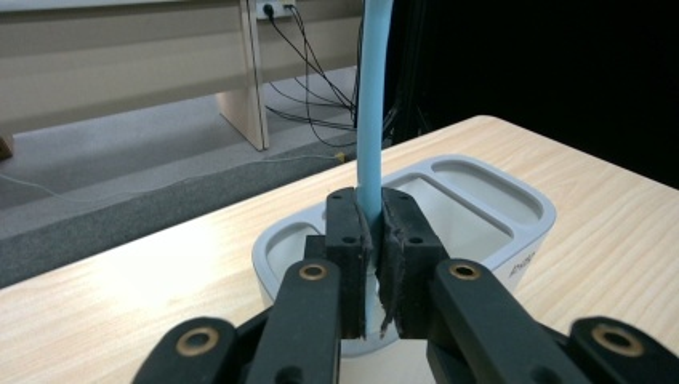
Which is closer to the camera if you compare the thin light-blue handle at pixel (370,120) and the point at (233,84)?
The thin light-blue handle at pixel (370,120).
Which of the point at (513,114) and the point at (152,79) is at the greater distance from the camera?
The point at (152,79).
What's the depth of the point at (143,188) in this frame?
Around 1.47 m.
